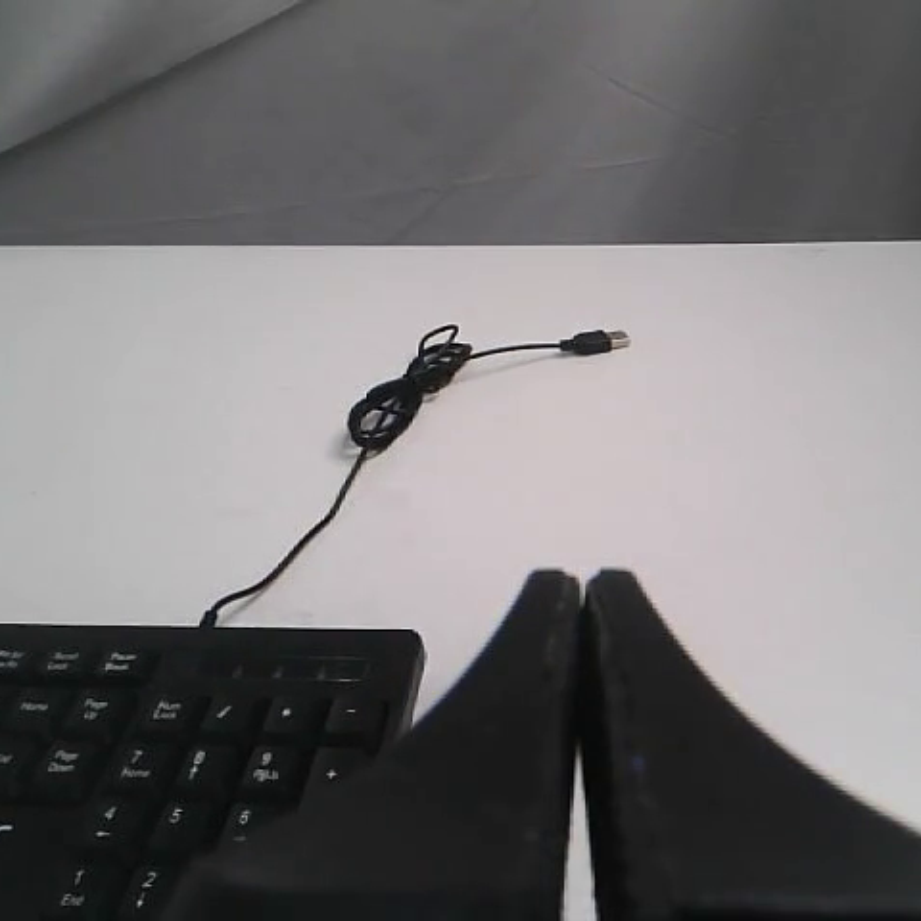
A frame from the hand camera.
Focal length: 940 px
| the keyboard at x=123, y=753 side-to-side offset relative to the gripper | left 12.8 cm |
| the keyboard at x=123, y=753 up/down from approach axis (gripper frame) | down 11.1 cm |
| forward TCP travel left to the keyboard at x=123, y=753 | 12.5 cm |
